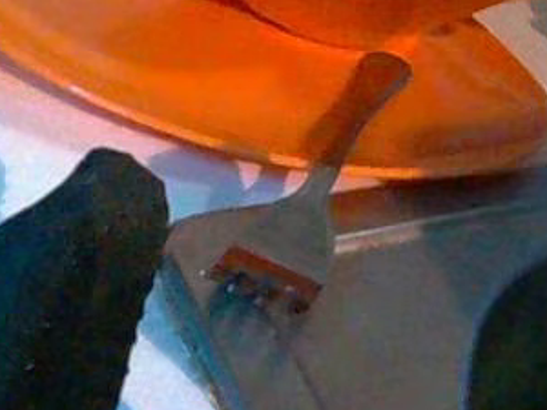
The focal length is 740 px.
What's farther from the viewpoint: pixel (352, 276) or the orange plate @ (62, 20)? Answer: The orange plate @ (62, 20) is farther.
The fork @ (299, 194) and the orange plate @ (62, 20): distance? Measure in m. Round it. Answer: That's roughly 0.11 m.
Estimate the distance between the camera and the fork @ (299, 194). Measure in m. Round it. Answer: Estimated at 0.23 m.
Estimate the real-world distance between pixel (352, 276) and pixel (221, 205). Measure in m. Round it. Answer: approx 0.04 m
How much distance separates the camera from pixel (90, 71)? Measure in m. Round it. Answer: Depth: 0.25 m.
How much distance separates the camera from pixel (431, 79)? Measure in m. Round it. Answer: 0.30 m.
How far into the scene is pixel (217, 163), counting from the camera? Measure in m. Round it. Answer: Depth: 0.24 m.
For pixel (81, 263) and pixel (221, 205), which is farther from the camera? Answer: My answer is pixel (221, 205).
